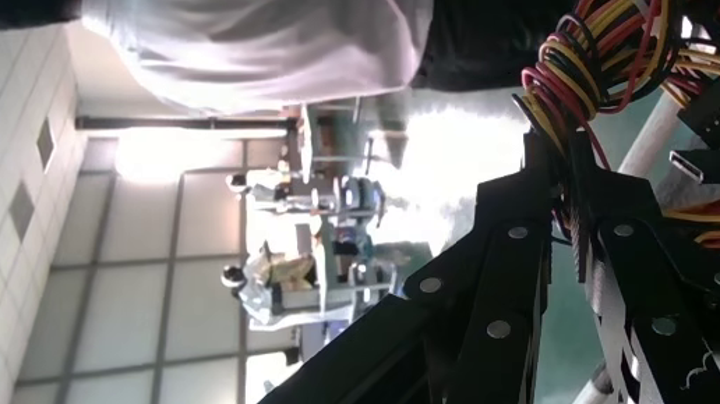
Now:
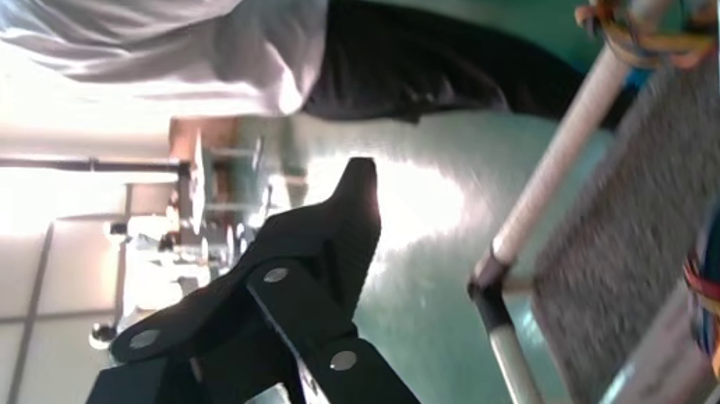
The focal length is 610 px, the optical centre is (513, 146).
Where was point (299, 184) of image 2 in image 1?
[397, 137]
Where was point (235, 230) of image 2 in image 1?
[340, 181]
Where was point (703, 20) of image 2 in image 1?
out of view
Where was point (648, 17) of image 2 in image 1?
out of view
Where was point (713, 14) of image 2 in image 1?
out of view
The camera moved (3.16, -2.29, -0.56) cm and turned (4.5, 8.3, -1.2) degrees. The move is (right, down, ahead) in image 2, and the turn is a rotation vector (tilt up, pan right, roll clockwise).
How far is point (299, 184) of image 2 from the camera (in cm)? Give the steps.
In image 1: (397, 137)
Lens distortion: small
Corrected for the turn = (397, 137) rotated by (-4.5, -8.3, 1.2) degrees = (302, 182)
Parallax in x = 302 − 299 = 3 px, too small to triangulate
Depth by eye ≈ 389.9 cm
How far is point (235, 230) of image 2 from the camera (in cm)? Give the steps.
In image 1: (340, 181)
Lens distortion: small
Corrected for the turn = (340, 181) rotated by (-4.5, -8.3, 1.2) degrees = (237, 228)
Parallax in x = 237 − 235 = 2 px, too small to triangulate
Depth by eye ≈ 452.4 cm
